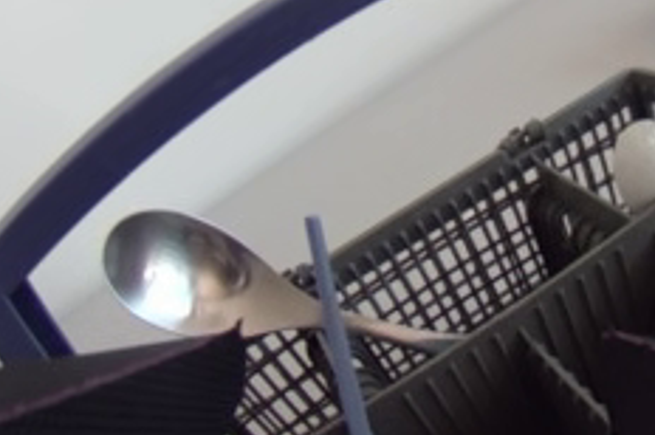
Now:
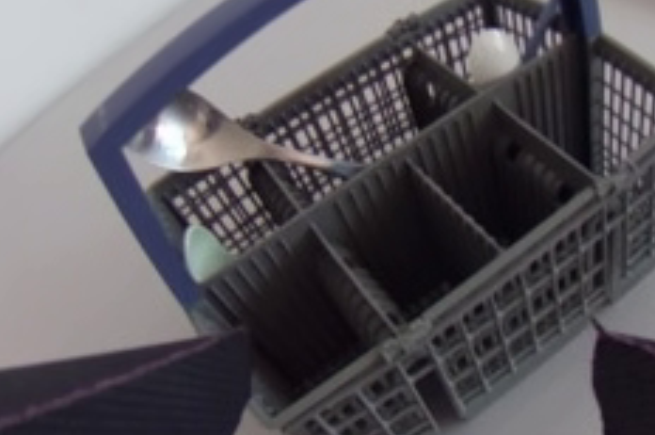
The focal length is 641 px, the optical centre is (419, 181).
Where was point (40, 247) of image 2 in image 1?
hidden
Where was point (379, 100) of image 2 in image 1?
[495, 245]
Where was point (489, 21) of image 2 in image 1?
[643, 117]
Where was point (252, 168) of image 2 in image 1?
[309, 340]
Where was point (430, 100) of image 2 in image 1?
[566, 240]
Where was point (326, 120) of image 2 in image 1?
[418, 274]
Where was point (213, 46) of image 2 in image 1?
[136, 131]
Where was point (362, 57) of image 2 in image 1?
[466, 183]
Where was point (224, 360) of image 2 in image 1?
on the gripper
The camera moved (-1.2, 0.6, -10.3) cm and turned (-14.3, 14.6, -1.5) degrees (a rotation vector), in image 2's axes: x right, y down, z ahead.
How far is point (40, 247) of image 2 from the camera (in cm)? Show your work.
In image 1: hidden, so can't triangulate
Estimated depth: about 46.0 cm
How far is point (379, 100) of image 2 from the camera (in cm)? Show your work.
In image 1: (495, 245)
Lens distortion: small
Corrected for the turn = (495, 245) rotated by (14.3, -14.6, 1.5) degrees = (330, 83)
Shift in x = 330 - 379 = -49 px
Pixels from centre = 330 - 419 = -89 px
Depth = (focal length * move right - pixels from centre * move ahead) / shift = (641 * (-1.2) - (-89) * (-10.3)) / (-49) = (-769.2 - 916.7) / (-49) = -1685.9 / (-49) = 34.4 cm
